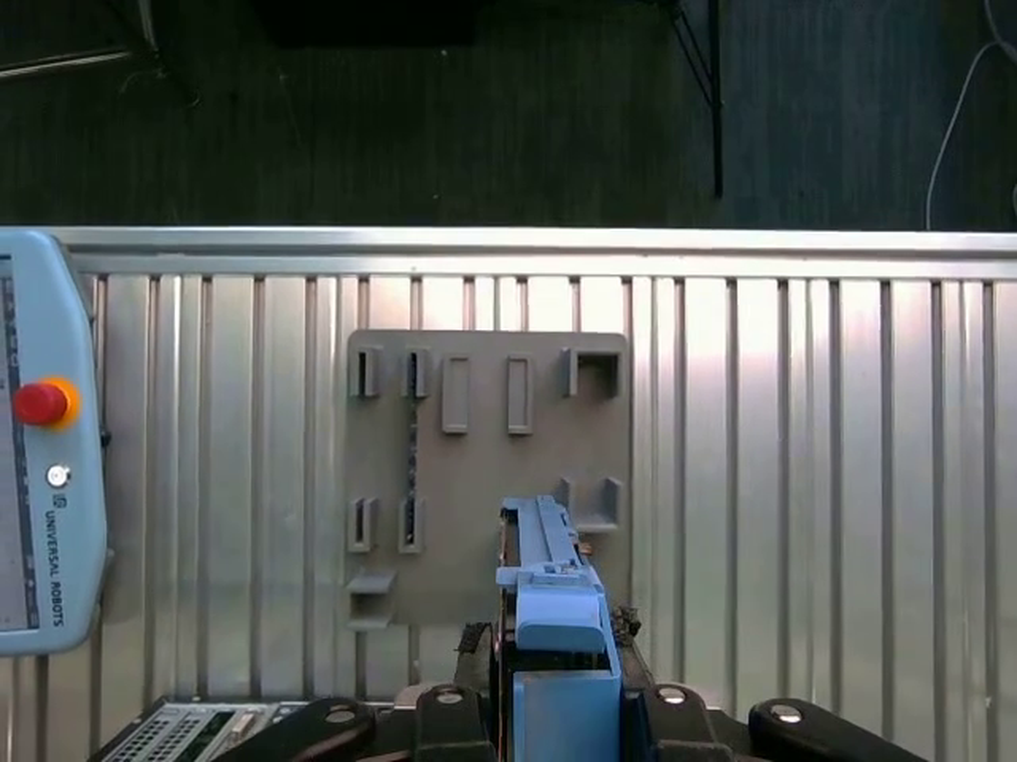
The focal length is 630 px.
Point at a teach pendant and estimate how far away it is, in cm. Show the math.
Position in the image: (40, 461)
Endpoints: (54, 238), (54, 651)
Span in the image = 651 - 238 = 413 px
Real span ≈ 28.5 cm
Depth = focal length * real span / span in the image = 630 * 28.5 / 413 = 43.5 cm
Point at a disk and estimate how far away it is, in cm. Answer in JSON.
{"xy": [549, 604], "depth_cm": 13.0}
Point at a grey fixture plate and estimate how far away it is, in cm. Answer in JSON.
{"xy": [479, 461], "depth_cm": 46.1}
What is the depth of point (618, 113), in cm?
130.1
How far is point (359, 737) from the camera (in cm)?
9.8
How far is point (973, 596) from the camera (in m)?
0.472
